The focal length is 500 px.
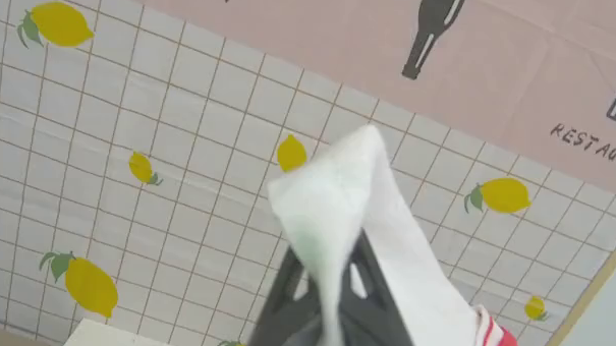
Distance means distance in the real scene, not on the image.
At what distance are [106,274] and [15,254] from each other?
5.29 inches

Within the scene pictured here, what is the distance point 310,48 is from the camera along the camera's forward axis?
0.614 meters

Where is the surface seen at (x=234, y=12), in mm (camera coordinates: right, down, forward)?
(-87, -189, 600)

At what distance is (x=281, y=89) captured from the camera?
24.89 inches

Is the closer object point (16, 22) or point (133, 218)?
point (16, 22)

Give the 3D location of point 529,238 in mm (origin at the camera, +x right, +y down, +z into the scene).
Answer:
(310, 91, 698)

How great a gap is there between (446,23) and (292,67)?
0.621 feet

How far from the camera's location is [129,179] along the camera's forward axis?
2.227 ft

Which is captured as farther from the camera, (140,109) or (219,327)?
(219,327)

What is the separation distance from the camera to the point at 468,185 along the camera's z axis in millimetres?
673

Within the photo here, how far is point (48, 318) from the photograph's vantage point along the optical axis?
2.514ft

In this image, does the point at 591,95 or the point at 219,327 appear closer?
the point at 591,95

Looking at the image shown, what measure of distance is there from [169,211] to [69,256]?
173 millimetres

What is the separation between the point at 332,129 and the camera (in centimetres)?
64.8

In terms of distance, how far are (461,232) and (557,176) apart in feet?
0.475

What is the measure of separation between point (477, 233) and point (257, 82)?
1.193ft

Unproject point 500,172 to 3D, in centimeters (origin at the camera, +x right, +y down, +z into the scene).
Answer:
(25.4, -0.1, 66.6)

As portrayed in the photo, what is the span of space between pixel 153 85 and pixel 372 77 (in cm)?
27.2

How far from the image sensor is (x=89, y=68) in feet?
2.053

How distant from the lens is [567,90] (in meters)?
0.627

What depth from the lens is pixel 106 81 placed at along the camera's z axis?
63.1cm
